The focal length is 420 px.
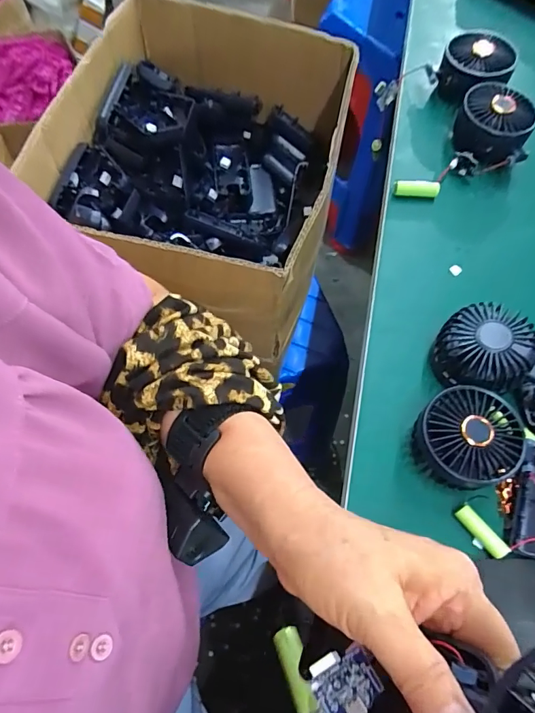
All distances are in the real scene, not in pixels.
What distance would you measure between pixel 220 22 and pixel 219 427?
1.742 ft

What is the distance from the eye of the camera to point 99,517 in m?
0.191

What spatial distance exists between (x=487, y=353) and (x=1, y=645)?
40.1 centimetres

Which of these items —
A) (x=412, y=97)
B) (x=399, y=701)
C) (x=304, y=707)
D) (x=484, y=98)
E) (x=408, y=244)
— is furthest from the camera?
(x=412, y=97)

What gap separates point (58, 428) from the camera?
0.187 metres

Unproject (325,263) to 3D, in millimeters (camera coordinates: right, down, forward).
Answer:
(189, -255, 1458)

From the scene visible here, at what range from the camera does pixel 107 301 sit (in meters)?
0.259

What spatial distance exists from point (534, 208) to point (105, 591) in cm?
59.8

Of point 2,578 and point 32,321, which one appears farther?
point 32,321

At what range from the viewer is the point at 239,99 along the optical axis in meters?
0.615

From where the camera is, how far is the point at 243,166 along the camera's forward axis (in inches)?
23.83

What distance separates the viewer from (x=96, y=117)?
52.9cm

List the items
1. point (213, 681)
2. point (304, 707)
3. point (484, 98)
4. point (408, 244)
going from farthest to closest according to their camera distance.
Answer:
point (213, 681) > point (484, 98) > point (408, 244) > point (304, 707)

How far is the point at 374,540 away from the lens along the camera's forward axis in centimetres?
16.4

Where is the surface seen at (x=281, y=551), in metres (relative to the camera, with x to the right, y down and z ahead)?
(0.006, 0.092, 0.176)

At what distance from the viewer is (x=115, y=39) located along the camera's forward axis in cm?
55.3

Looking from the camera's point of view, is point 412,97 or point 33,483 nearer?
point 33,483

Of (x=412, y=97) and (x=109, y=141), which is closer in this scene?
(x=109, y=141)

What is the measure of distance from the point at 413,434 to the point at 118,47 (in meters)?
0.528

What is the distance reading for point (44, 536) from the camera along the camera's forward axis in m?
0.171

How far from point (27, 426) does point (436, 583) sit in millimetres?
181

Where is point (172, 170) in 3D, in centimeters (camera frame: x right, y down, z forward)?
(-10.9, -19.5, 54.3)

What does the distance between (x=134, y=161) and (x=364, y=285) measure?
38.74 inches
